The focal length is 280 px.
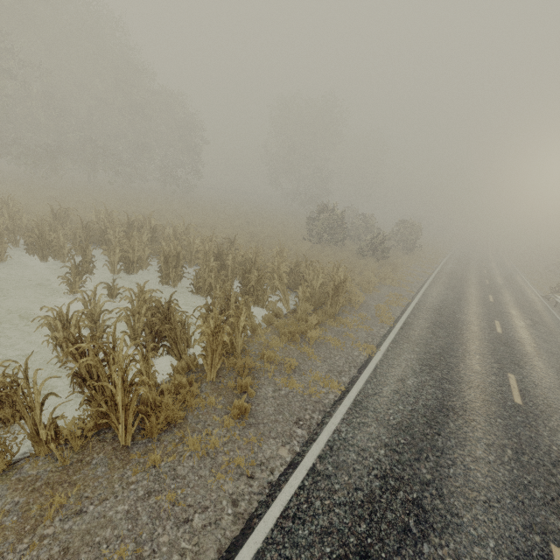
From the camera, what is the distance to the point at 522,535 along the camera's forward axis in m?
4.32

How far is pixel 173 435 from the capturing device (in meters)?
5.07

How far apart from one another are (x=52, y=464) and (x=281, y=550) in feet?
11.8

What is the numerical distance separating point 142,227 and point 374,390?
1306 centimetres

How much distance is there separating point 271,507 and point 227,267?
364 inches

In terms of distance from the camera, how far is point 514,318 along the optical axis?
48.7 feet

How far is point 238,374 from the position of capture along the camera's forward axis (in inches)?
266

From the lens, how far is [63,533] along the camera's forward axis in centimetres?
353

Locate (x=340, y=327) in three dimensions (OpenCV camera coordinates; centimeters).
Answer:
(227, 178, 1044)

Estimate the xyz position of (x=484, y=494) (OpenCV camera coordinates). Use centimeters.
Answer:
(353, 371, 484)

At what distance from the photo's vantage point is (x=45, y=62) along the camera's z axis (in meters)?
25.6

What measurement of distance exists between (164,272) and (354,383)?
818 cm

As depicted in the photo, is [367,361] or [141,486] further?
[367,361]

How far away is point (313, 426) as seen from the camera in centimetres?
581

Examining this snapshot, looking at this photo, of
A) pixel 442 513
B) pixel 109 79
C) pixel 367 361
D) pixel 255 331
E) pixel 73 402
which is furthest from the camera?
pixel 109 79

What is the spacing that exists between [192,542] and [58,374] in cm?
542

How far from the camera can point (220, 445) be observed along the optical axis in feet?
16.6

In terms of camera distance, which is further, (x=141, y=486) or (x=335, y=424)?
(x=335, y=424)

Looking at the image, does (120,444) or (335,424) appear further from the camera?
(335,424)

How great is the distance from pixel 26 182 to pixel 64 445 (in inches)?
1163

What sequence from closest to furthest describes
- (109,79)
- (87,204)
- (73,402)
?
(73,402) → (87,204) → (109,79)
